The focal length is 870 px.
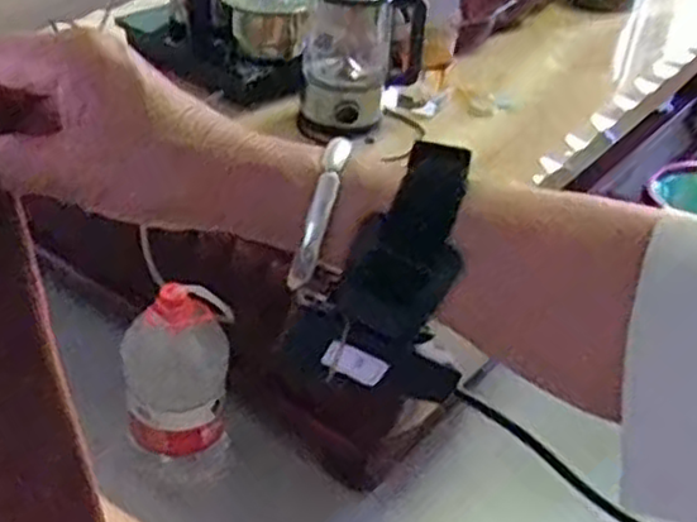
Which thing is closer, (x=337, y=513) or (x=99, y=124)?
(x=99, y=124)

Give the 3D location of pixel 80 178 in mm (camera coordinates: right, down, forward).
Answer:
(-97, -30, 304)

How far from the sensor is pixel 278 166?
299 mm

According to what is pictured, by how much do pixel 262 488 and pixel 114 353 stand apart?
0.315 metres

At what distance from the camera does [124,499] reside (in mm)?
1408

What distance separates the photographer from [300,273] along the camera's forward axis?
32.0 cm

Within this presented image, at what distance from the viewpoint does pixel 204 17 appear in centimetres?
155.2

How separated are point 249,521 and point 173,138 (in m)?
1.182

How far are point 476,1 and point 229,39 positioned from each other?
1.017 meters

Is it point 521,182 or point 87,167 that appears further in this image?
point 521,182

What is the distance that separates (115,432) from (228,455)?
19.6cm

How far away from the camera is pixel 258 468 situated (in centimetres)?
136.0

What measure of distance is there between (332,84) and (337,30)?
86 millimetres

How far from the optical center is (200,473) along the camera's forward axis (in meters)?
1.387

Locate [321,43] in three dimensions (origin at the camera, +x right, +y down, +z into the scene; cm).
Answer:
(-4.5, -36.4, 144.9)

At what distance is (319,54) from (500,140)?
0.352m

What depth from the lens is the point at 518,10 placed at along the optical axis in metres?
2.244

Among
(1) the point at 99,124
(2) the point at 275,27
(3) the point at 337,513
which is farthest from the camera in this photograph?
(2) the point at 275,27

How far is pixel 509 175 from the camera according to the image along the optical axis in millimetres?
1548

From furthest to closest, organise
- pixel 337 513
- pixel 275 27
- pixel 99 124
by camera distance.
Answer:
pixel 275 27
pixel 337 513
pixel 99 124

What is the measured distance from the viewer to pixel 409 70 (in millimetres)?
1479

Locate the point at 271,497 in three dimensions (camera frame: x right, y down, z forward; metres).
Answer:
(-0.122, 0.371, 1.366)

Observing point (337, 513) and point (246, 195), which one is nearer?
point (246, 195)
